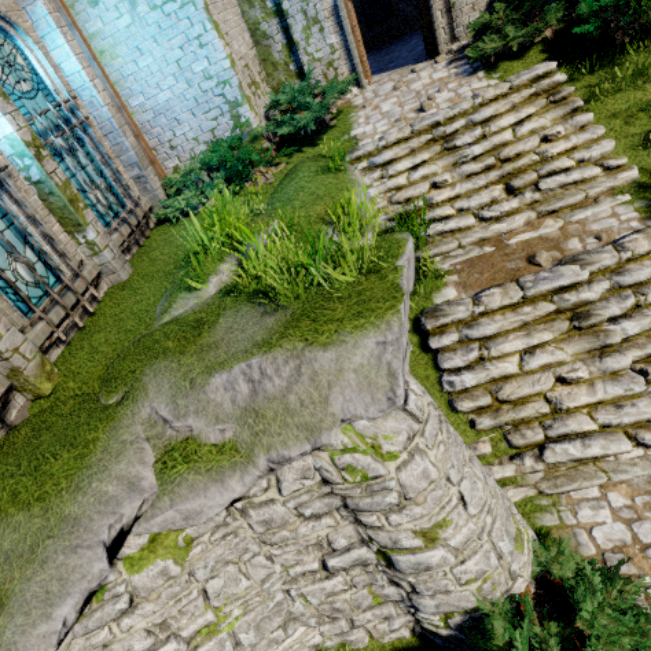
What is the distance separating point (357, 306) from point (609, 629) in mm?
4180

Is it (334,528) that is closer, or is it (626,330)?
(334,528)

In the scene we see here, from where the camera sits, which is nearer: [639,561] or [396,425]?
[396,425]

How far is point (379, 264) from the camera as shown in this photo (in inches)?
198

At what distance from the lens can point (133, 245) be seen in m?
9.49

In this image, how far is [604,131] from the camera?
8.90 meters

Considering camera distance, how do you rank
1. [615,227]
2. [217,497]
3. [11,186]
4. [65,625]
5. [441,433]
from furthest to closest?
[615,227] → [11,186] → [441,433] → [217,497] → [65,625]

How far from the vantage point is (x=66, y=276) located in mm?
7441

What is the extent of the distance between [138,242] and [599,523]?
385 inches

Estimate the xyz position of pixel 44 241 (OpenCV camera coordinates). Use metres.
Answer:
(-4.76, -1.42, 7.09)

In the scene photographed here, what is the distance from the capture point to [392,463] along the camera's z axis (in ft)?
14.1

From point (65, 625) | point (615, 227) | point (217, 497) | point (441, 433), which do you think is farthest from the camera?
point (615, 227)

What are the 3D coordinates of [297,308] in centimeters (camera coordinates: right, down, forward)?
(-34, -18, 492)

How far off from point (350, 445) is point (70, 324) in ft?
18.3

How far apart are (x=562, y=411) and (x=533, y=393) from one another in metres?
0.45

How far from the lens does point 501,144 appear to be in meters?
9.40

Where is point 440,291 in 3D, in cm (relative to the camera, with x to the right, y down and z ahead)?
(205, -59, 831)

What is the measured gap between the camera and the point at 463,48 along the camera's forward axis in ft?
39.1

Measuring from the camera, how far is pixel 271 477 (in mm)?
4444

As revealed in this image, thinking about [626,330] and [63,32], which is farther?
[63,32]

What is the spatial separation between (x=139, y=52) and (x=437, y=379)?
30.7 feet

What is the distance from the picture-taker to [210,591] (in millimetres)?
4575

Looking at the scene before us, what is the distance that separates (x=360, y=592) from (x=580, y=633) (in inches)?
96.2
